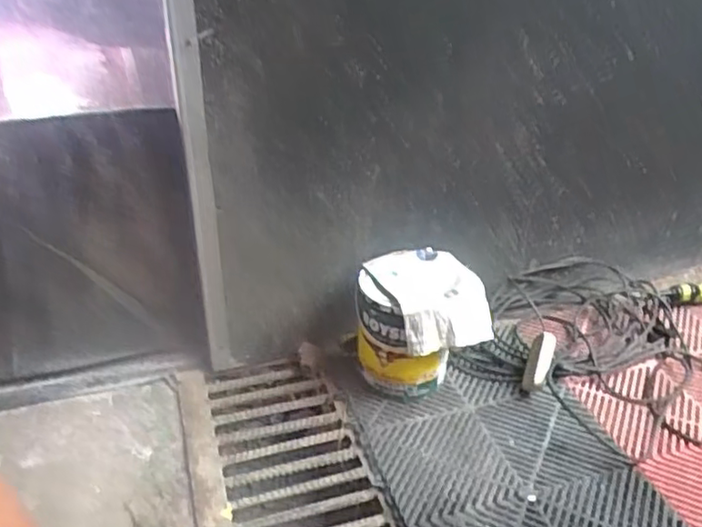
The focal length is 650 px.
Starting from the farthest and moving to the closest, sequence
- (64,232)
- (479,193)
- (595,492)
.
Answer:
(479,193), (64,232), (595,492)

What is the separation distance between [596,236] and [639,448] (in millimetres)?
525

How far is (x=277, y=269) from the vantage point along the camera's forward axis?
49.63 inches

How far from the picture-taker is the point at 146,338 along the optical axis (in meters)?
1.264

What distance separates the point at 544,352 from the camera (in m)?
1.172

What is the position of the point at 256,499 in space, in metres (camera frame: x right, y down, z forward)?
(-0.150, 0.375, 1.041)

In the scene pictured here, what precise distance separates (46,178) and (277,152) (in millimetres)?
373

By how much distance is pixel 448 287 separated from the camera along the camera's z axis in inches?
43.48

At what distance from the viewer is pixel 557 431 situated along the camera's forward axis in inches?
43.93

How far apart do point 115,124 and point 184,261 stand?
0.277 meters

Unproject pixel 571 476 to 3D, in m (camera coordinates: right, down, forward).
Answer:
(0.350, 0.338, 1.038)

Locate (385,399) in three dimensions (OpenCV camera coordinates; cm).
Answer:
(6.2, 24.8, 119.4)

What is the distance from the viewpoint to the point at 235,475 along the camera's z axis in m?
1.079

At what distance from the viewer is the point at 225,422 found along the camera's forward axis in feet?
3.961

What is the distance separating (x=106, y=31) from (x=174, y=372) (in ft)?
2.066

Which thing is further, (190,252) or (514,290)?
(514,290)

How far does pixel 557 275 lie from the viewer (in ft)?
4.662

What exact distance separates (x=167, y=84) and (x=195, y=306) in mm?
434

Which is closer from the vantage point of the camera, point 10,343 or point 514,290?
point 10,343

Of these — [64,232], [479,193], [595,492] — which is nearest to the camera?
[595,492]

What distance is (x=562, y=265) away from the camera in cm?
141.8

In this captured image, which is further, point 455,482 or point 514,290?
point 514,290

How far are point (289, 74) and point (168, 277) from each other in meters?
0.453
